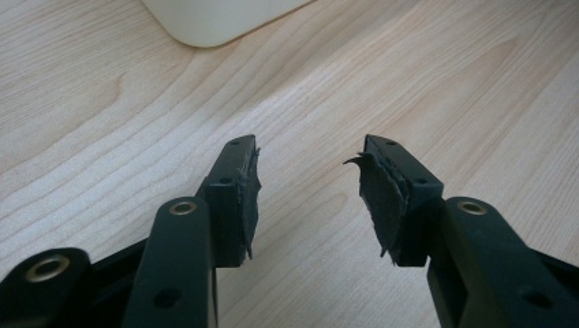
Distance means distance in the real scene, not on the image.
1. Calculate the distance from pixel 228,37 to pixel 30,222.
About 13.7 centimeters, straight-line.
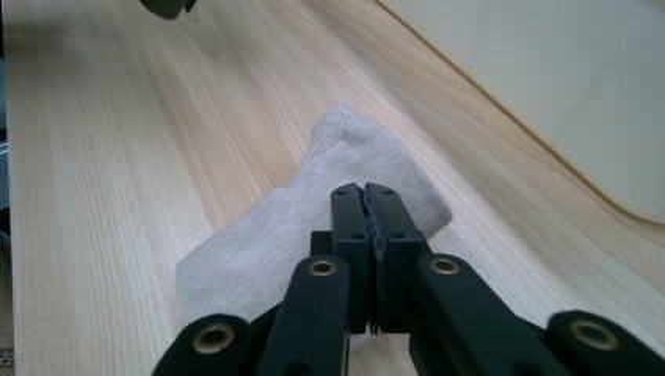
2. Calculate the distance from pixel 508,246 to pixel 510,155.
About 4.6 centimeters, straight-line.
